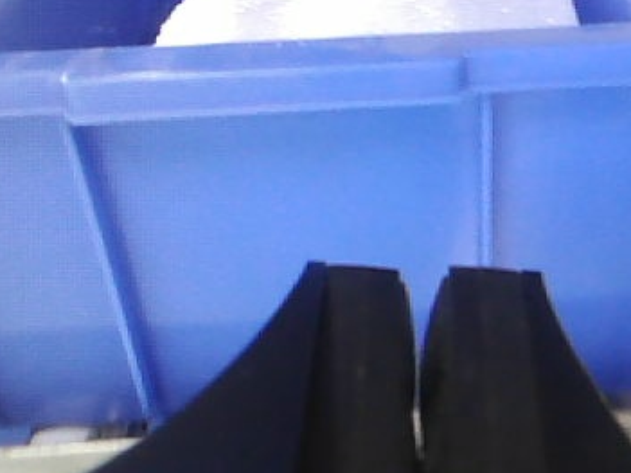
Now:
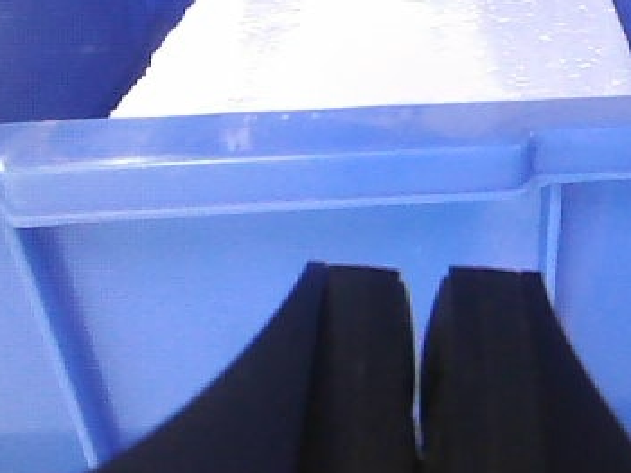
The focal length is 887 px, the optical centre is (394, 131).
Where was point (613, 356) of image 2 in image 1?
[541, 245]
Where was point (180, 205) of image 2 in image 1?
[200, 109]
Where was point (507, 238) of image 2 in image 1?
[453, 142]
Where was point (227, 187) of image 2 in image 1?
[236, 94]
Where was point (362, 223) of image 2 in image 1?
[339, 130]
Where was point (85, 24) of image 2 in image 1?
[99, 2]
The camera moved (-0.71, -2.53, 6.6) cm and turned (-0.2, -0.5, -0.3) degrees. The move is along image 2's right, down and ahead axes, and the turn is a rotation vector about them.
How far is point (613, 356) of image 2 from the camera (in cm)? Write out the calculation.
In image 1: (541, 245)
Lens distortion: small
With the camera's turn undone = (541, 245) rotated by (0.2, 0.5, 0.3) degrees = (548, 243)
Disparity in y = 243 - 356 = -113 px
Pixels from centre = 243 - 131 = 112 px
Depth = (focal length * move down - pixels from centre * move ahead) / disparity = (887 * (-2.53) - 112 * 6.6) / (-113) = (-2244.11 - 739.2) / (-113) = -2983.31 / (-113) = 26.4 cm
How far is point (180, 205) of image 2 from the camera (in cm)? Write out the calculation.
In image 1: (200, 109)
Lens distortion: small
With the camera's turn undone = (200, 109) rotated by (0.2, 0.5, 0.3) degrees = (208, 105)
Disparity in y = 105 - 205 = -100 px
Pixels from centre = 105 - 131 = -26 px
Depth = (focal length * move down - pixels from centre * move ahead) / disparity = (887 * (-2.53) - (-26) * 6.6) / (-100) = (-2244.11 - (-171.6)) / (-100) = -2072.51 / (-100) = 20.7 cm
